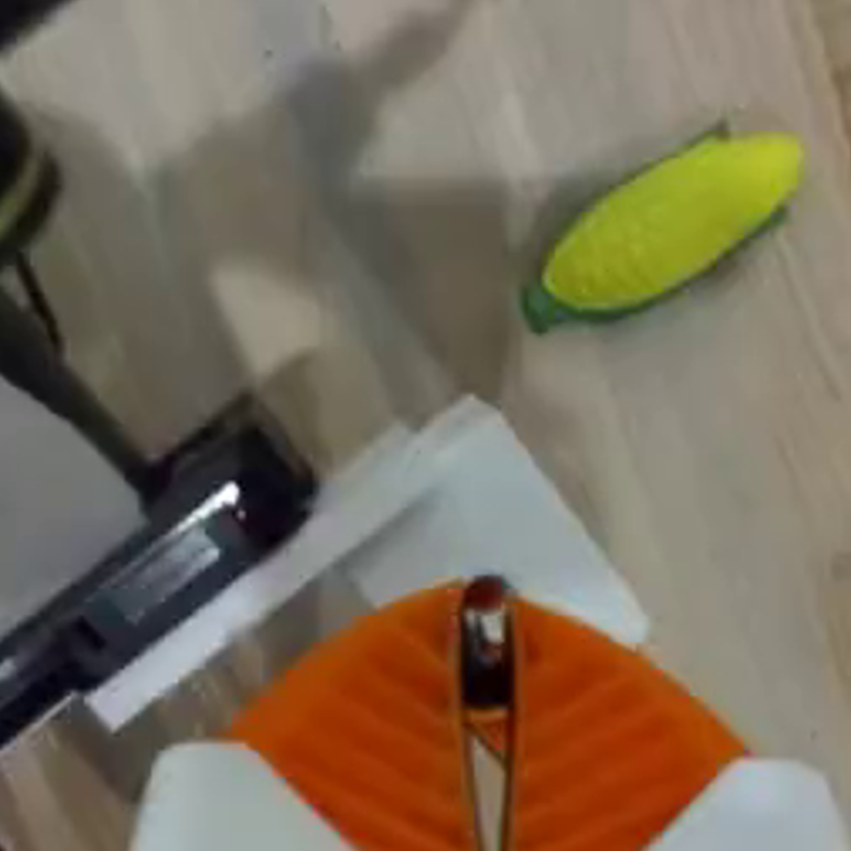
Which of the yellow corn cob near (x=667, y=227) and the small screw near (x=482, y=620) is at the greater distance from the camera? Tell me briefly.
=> The yellow corn cob, I'd say.
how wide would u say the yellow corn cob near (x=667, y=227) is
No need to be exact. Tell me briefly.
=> Around 4 cm, I'd say.
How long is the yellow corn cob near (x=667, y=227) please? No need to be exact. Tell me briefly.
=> Best guess, 9 cm.
